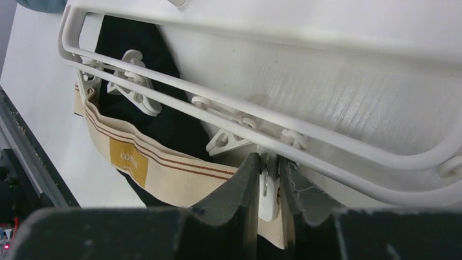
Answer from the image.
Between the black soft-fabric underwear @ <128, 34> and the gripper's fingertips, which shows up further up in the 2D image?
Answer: The black soft-fabric underwear @ <128, 34>.
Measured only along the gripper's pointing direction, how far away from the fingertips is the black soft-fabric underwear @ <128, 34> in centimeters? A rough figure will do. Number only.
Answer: 14
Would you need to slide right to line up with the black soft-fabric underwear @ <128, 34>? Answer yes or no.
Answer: No.
